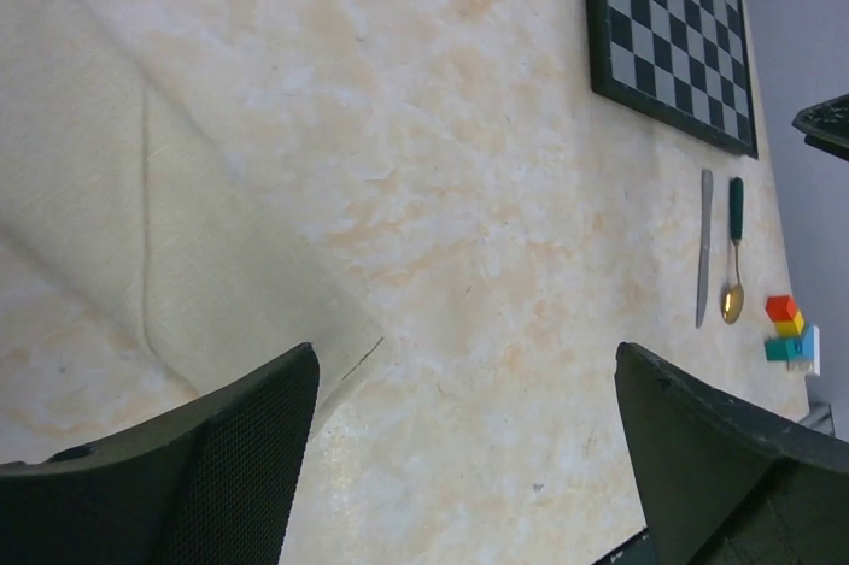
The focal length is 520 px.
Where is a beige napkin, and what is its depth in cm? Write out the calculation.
Pixel: (83, 163)
Endpoints: (65, 280), (209, 143)
Apparent span = sqrt((209 - 65)^2 + (280 - 143)^2) = 199 px
Real span ≈ 8.5 cm
Depth = focal length * real span / apparent span = 520 * 8.5 / 199 = 22.2 cm
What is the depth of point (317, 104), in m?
0.307
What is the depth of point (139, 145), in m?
0.221
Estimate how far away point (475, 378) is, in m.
0.360
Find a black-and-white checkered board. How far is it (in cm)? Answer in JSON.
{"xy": [669, 63], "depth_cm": 53.8}
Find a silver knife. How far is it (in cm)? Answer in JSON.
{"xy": [708, 175], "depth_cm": 60.8}
